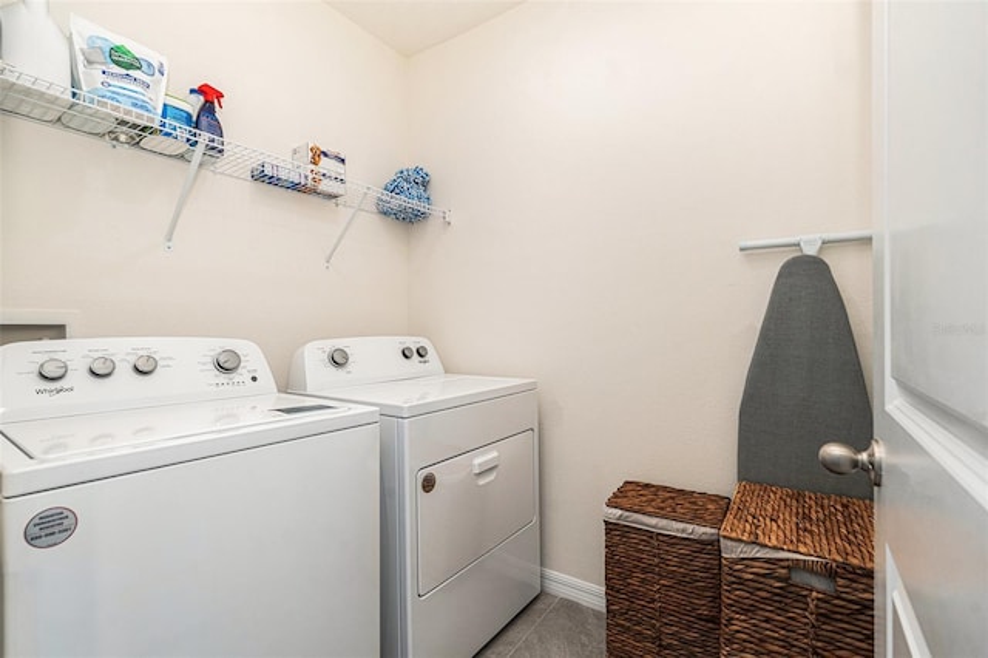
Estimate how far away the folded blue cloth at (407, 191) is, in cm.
217.6
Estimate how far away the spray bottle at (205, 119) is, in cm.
146.9
